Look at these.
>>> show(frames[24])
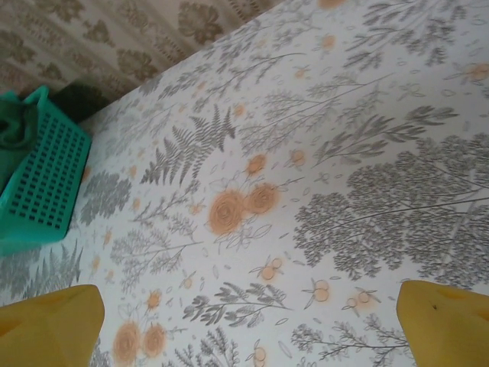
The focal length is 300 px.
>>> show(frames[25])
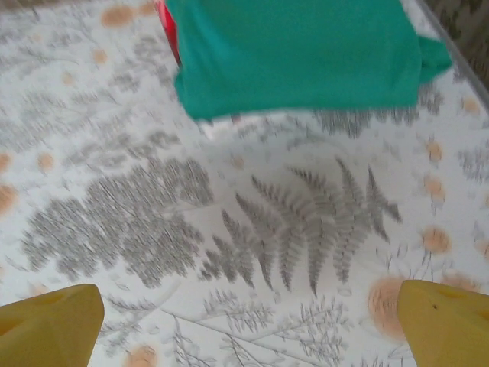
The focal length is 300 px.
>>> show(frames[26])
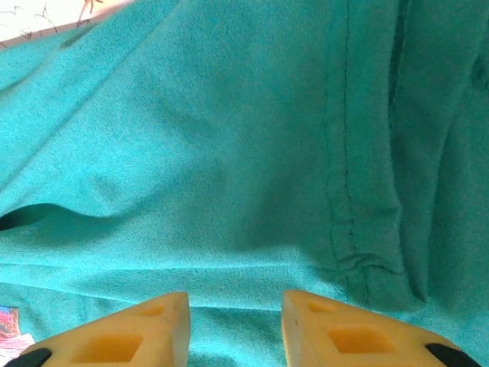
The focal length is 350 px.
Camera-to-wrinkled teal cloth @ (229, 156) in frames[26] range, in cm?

Around 10.9 cm

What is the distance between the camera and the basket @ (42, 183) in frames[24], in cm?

Around 43.7 cm

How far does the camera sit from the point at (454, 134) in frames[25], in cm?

Around 25.2 cm

